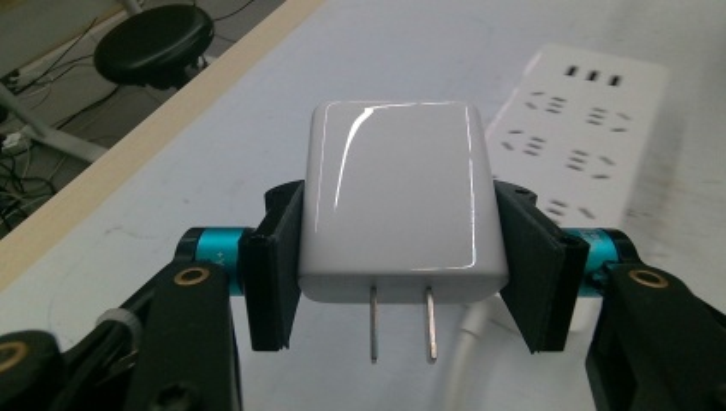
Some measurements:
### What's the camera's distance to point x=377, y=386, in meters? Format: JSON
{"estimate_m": 0.187}

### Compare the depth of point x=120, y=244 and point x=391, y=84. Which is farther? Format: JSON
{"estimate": "point x=391, y=84"}

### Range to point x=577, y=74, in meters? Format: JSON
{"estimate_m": 0.260}

